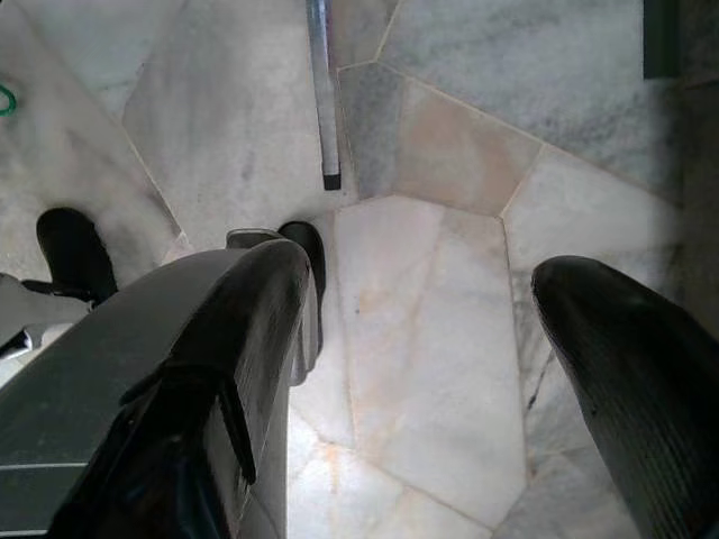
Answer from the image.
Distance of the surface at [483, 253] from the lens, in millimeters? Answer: 615mm.
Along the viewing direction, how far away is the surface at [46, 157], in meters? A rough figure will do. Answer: 0.55m.
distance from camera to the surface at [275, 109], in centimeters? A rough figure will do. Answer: 55cm.
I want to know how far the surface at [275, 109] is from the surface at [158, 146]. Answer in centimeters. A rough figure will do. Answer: 15cm.
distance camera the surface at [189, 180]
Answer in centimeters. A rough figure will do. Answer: 57cm.
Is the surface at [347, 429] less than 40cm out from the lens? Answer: No.
